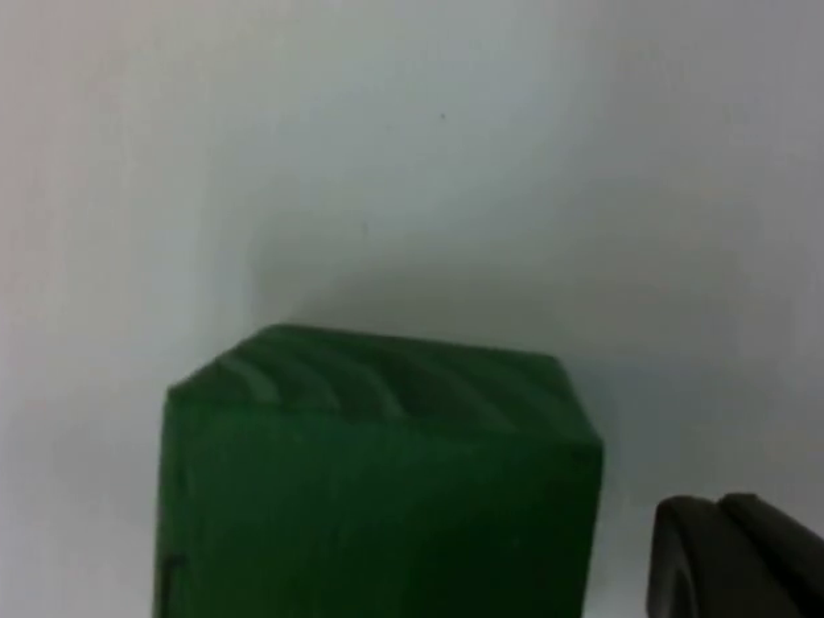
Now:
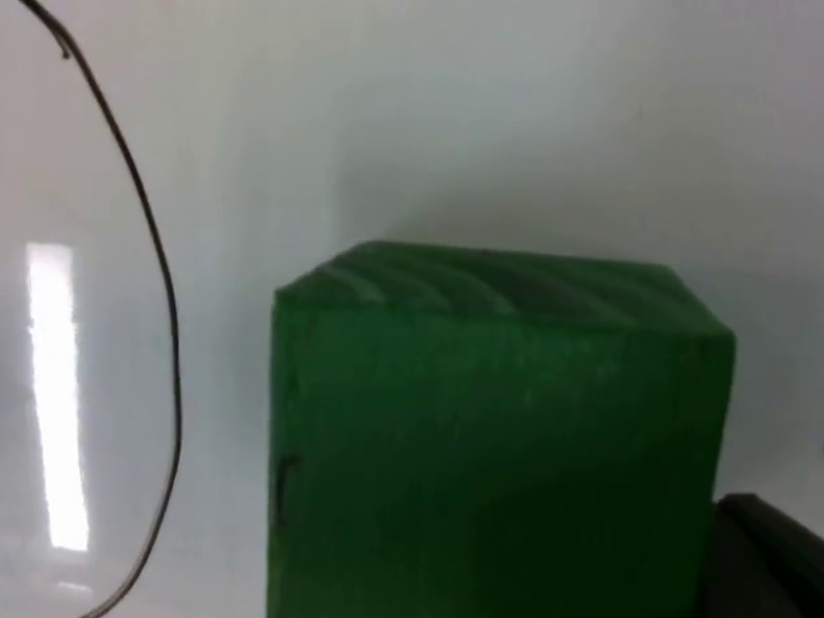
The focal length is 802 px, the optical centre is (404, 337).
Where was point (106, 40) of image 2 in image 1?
out of view
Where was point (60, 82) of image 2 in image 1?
out of view
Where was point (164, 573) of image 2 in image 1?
out of view
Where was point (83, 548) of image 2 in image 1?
out of view
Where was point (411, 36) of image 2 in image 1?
[154, 142]
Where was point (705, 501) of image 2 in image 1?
on the gripper
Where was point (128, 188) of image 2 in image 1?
out of view
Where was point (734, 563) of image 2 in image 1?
on the gripper
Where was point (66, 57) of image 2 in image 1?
out of view
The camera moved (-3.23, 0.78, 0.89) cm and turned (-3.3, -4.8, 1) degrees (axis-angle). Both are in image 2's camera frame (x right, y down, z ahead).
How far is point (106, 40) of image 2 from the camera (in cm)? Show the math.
Same point in image 1: out of view, so can't triangulate
Depth: about 13.8 cm
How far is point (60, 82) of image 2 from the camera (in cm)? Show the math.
Same point in image 1: out of view, so can't triangulate
Depth: about 14.1 cm
